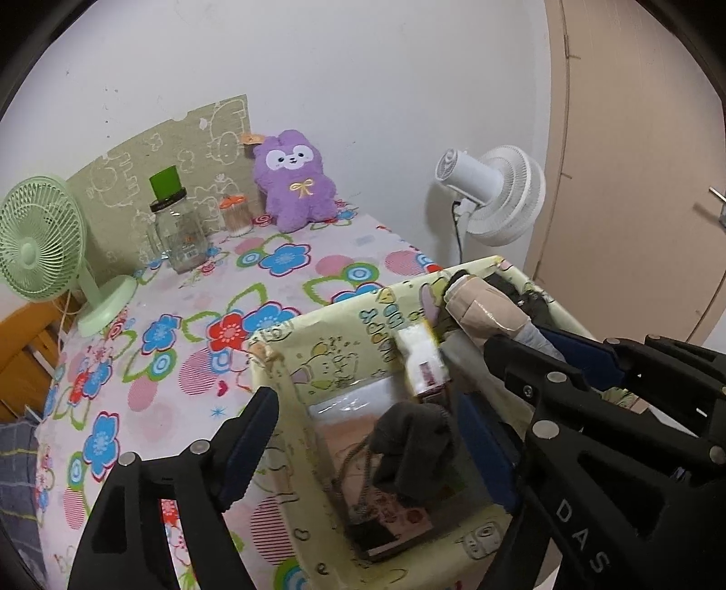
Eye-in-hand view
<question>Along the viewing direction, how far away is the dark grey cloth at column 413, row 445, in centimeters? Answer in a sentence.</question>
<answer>In this image, the depth of the dark grey cloth at column 413, row 445 is roughly 11.8 cm.</answer>
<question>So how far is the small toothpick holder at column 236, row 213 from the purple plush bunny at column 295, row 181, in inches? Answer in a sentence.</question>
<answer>The segment joining the small toothpick holder at column 236, row 213 and the purple plush bunny at column 295, row 181 has a length of 5.1 in.</answer>
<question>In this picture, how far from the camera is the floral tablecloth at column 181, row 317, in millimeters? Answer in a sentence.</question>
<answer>The distance from the camera to the floral tablecloth at column 181, row 317 is 333 mm.</answer>
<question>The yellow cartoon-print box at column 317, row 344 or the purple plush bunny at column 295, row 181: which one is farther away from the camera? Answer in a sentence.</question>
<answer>Comparing how far the yellow cartoon-print box at column 317, row 344 and the purple plush bunny at column 295, row 181 are from the camera, the farther is the purple plush bunny.</answer>
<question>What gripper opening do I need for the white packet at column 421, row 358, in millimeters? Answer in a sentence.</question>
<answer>Edge to edge, the white packet at column 421, row 358 spans 22 mm.</answer>
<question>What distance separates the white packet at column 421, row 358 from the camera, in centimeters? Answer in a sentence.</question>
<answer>The white packet at column 421, row 358 lies at roughly 15.8 cm from the camera.</answer>
